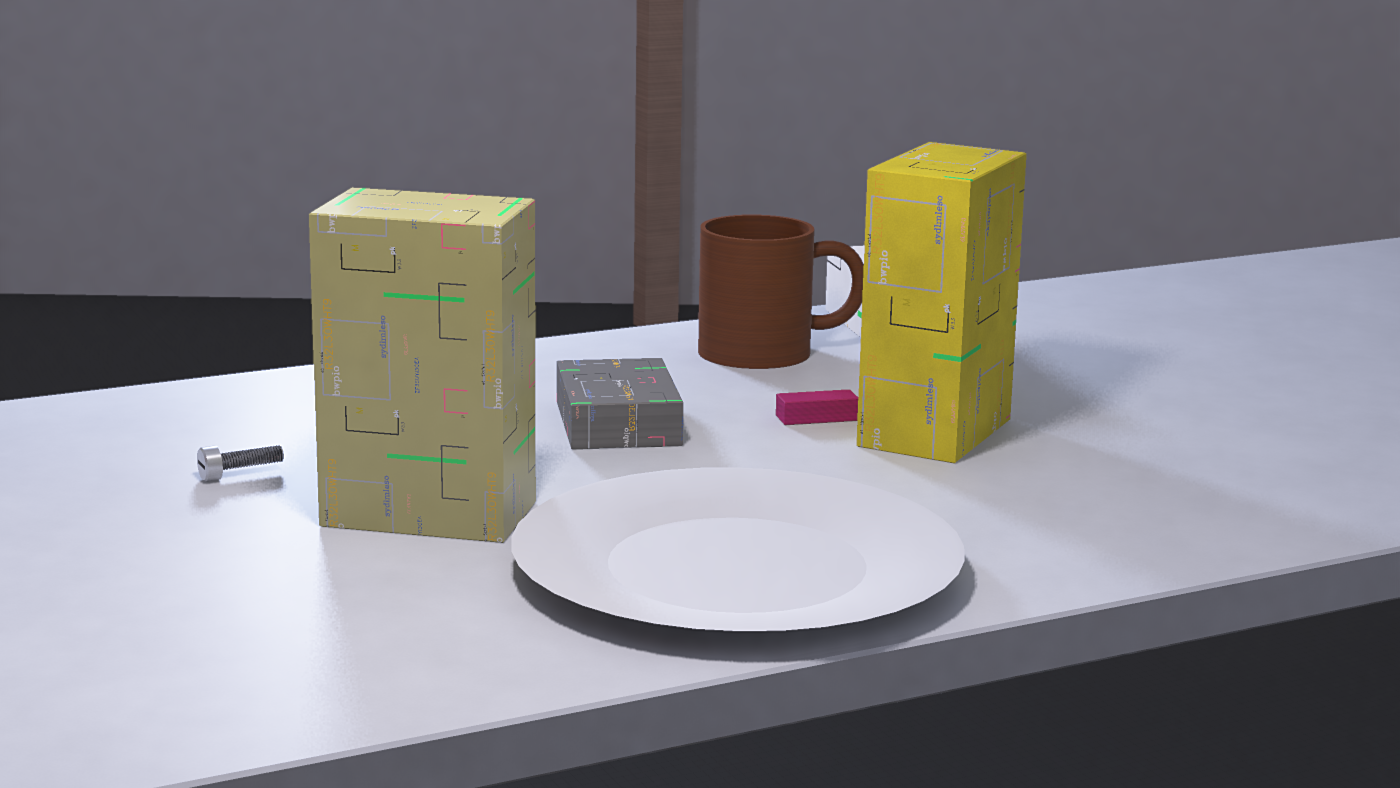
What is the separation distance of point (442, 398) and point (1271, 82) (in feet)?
11.093

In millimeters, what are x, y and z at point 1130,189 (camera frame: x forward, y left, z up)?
(4334, -809, 384)

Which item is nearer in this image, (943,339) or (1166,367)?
(943,339)

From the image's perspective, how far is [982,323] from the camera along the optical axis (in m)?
1.319

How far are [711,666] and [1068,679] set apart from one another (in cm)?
180.2

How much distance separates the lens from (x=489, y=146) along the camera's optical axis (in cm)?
430.1

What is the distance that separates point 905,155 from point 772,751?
1.355 m

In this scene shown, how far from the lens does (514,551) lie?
1.128 m

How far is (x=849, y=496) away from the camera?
1.220 meters

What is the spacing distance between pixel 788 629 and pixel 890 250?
12.73 inches

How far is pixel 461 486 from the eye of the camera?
1176mm

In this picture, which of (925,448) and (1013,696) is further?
(1013,696)

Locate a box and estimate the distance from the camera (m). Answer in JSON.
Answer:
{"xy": [939, 299], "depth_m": 1.291}

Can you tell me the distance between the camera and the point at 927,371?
1.306m

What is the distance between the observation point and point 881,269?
1.302 meters

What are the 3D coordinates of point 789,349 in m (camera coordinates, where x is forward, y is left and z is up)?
(1.490, -0.058, 0.029)

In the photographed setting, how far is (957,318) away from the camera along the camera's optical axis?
128.9cm
